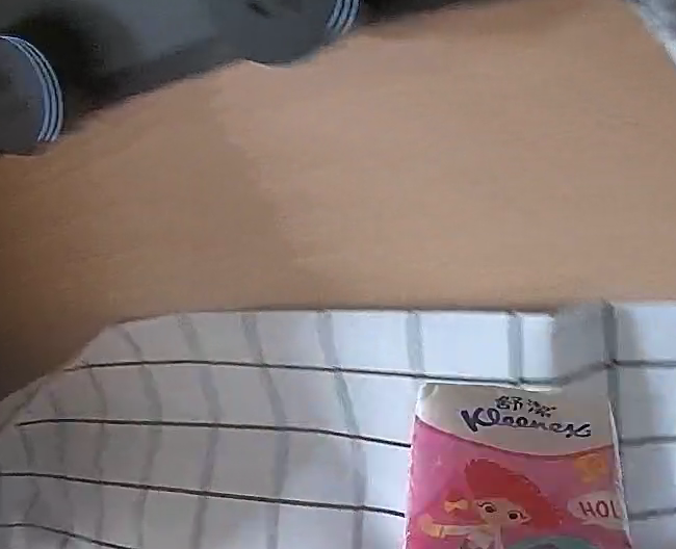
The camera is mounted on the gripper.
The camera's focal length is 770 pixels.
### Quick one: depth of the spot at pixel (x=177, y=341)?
About 43.3 centimetres.

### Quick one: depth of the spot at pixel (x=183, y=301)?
About 41.5 centimetres.

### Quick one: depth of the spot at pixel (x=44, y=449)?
About 52.5 centimetres.

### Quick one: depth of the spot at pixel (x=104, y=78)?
About 33.8 centimetres.

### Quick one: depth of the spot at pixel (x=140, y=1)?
About 31.2 centimetres.

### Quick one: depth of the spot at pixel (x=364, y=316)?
About 35.7 centimetres.

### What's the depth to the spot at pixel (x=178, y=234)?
About 39.1 centimetres.

